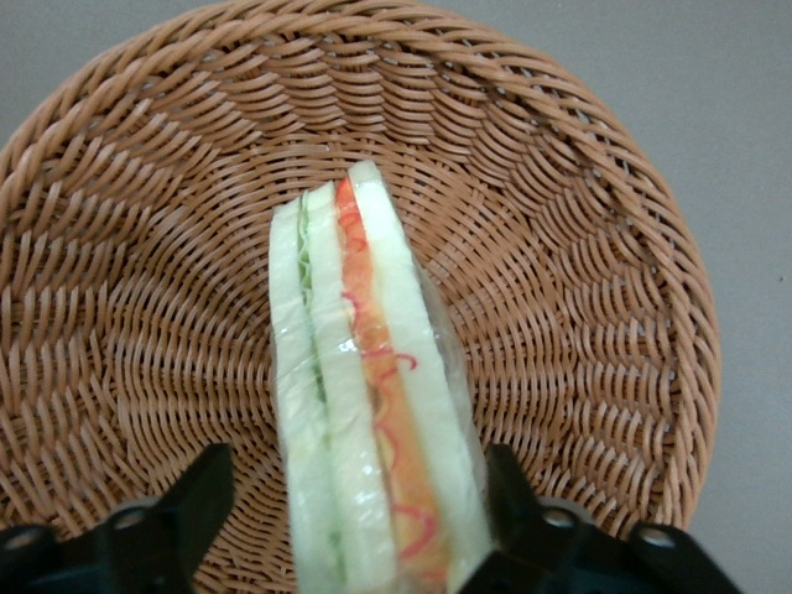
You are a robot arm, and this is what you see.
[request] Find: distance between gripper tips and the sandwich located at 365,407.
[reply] About 44 millimetres straight-line.
